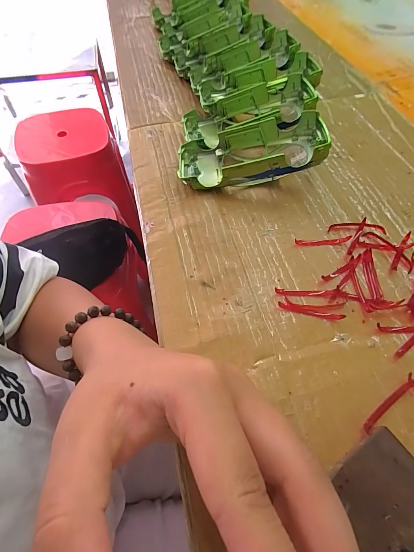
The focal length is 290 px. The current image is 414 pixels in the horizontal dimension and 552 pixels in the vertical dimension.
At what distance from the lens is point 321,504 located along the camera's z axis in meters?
0.09

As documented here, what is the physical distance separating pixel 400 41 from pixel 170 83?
35.2cm

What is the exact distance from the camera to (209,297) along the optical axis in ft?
0.69

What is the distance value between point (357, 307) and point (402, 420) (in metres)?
0.07

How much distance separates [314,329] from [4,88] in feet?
7.70

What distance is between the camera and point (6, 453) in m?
0.16

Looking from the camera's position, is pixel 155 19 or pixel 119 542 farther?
pixel 155 19

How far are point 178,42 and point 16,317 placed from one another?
42.5 cm

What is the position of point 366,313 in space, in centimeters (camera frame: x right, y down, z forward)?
(11.2, 2.7, 20.1)

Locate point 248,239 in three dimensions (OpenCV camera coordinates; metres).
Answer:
(0.034, -0.030, 0.236)

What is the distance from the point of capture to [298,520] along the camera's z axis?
8.6cm

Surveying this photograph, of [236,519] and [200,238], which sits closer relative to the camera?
[236,519]

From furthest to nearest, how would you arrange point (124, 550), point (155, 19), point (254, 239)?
point (155, 19), point (124, 550), point (254, 239)

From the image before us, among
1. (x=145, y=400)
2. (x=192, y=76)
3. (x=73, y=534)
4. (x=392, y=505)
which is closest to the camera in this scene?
(x=73, y=534)

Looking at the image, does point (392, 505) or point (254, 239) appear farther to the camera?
point (254, 239)

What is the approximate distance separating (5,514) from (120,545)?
8.38 inches

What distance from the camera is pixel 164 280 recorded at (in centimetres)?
21.8

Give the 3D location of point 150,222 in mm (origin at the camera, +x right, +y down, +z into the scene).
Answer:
(-49, -46, 247)

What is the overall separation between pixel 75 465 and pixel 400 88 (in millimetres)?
484

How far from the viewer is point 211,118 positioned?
310 mm

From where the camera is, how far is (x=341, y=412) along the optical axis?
0.17m

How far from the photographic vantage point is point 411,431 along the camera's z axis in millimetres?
163

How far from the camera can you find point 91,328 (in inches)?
7.85
